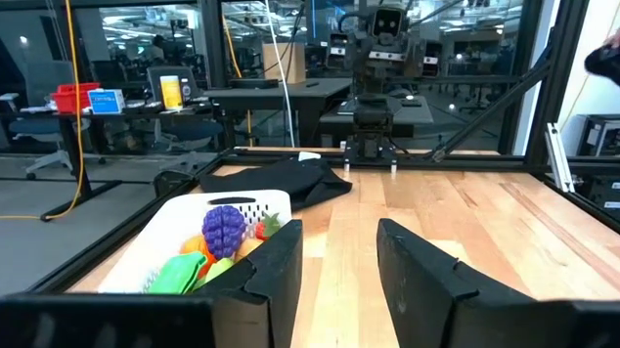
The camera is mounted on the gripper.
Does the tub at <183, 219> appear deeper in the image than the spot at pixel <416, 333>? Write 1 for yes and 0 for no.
1
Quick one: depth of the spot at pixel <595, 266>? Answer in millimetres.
The z-distance from the camera to the spot at pixel <595, 266> is 385 millimetres.
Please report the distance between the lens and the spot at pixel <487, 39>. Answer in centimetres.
In this image, the depth of the spot at pixel <487, 39> is roughly 334.5 centimetres.
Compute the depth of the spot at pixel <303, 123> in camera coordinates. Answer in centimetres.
In camera coordinates, the spot at pixel <303, 123> has a depth of 109.7 centimetres.
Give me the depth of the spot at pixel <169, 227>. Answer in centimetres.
The spot at pixel <169, 227> has a depth from the camera of 36.2 centimetres.
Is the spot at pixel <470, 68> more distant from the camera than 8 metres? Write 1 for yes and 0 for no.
0
